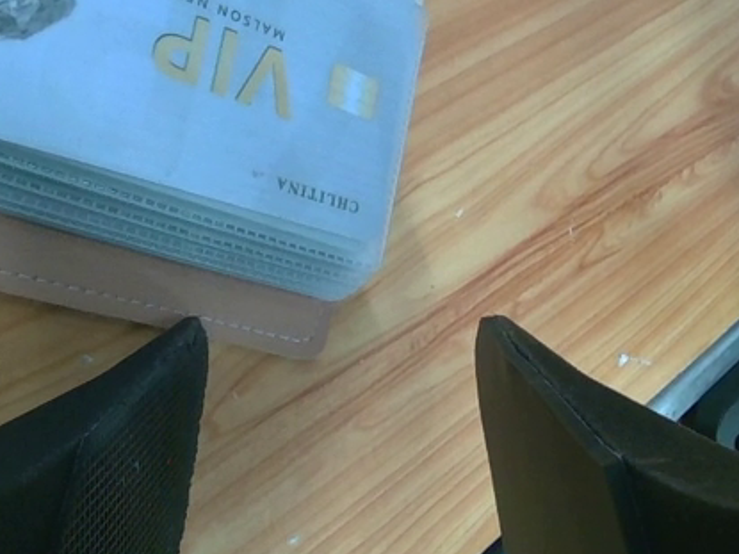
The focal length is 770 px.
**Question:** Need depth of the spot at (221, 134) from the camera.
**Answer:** 0.132 m

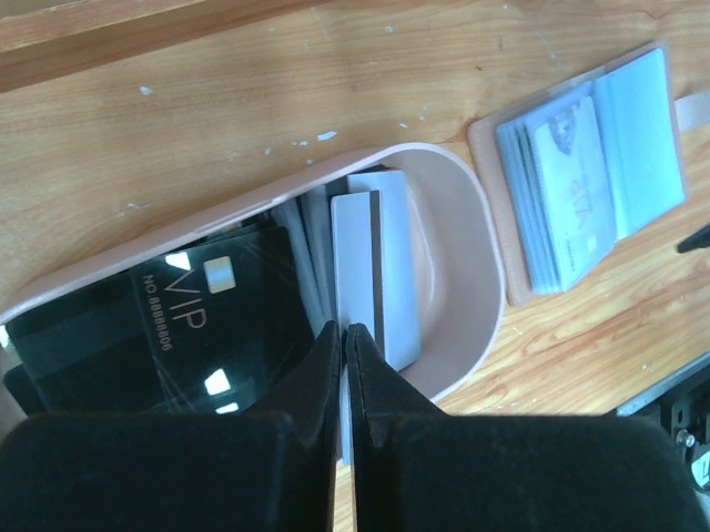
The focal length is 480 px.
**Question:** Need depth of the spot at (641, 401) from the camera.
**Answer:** 0.349 m

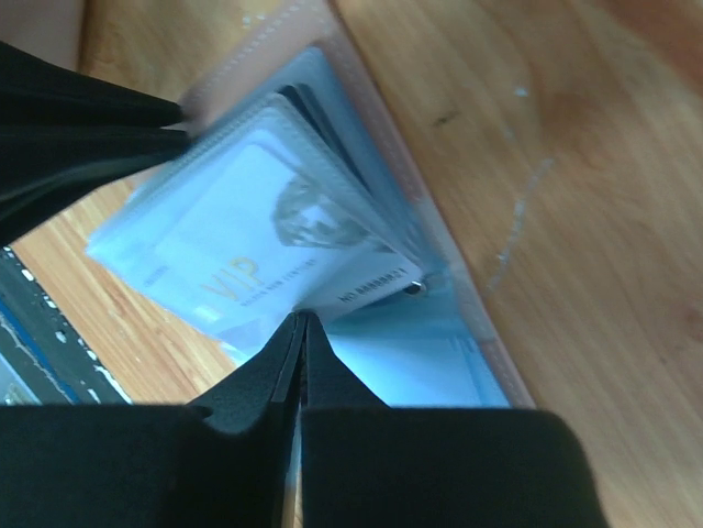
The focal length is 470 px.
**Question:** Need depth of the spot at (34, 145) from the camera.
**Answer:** 0.095 m

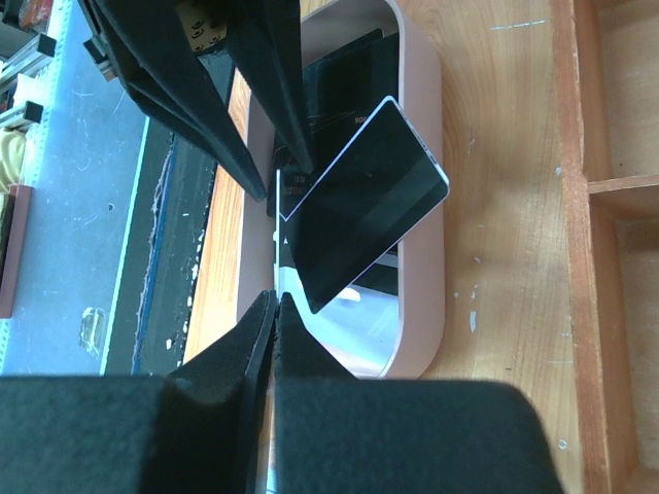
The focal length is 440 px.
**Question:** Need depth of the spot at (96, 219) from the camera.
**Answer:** 0.465 m

